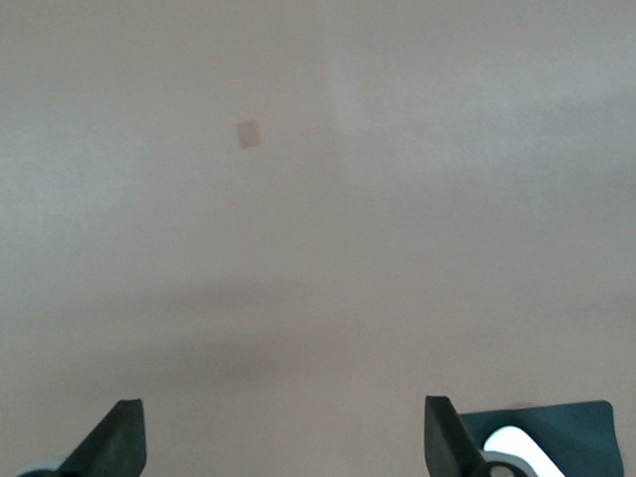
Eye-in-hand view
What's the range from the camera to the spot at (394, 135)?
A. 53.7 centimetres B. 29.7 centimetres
A. 53.7 centimetres
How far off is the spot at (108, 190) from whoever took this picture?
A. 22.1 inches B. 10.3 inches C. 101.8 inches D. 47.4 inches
A. 22.1 inches
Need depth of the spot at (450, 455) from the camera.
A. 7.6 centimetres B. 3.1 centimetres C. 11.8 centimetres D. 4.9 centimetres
C. 11.8 centimetres
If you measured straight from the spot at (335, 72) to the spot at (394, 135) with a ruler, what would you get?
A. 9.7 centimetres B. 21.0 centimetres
A. 9.7 centimetres
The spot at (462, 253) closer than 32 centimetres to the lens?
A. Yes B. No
B. No
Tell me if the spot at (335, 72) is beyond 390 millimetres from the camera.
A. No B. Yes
B. Yes
